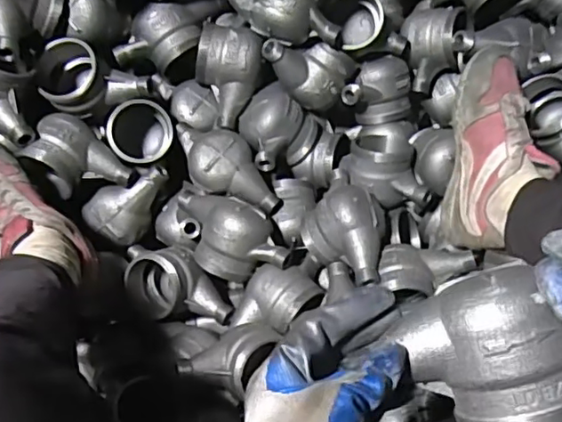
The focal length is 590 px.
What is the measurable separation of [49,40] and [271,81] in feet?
0.874

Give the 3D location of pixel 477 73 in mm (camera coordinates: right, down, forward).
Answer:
(226, -158, 672)

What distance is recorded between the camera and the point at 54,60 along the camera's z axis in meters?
0.693

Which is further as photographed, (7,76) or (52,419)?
(7,76)

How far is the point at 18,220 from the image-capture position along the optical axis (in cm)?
59.3

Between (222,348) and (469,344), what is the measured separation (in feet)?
1.174

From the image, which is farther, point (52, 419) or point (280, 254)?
point (280, 254)

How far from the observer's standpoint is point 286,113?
0.723 meters

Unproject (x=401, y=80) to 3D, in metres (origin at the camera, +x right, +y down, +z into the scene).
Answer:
(0.159, -0.172, 0.772)

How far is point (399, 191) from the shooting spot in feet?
2.361

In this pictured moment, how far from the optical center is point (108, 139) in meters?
0.712

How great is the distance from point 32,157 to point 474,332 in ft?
1.740

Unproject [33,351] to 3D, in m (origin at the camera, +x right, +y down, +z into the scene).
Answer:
(-0.141, 0.080, 0.333)

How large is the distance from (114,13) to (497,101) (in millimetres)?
458

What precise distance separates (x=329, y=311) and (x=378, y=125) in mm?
503

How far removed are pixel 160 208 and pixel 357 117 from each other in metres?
0.294

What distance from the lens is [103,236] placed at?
0.735m

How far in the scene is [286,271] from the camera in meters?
0.692

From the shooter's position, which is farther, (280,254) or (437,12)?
(437,12)

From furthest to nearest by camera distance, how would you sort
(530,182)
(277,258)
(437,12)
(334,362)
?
(437,12) → (277,258) → (530,182) → (334,362)

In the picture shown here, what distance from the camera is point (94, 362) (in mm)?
705

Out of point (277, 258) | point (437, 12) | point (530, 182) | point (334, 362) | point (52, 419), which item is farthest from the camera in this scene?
point (437, 12)

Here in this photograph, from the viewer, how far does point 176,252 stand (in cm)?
71.2
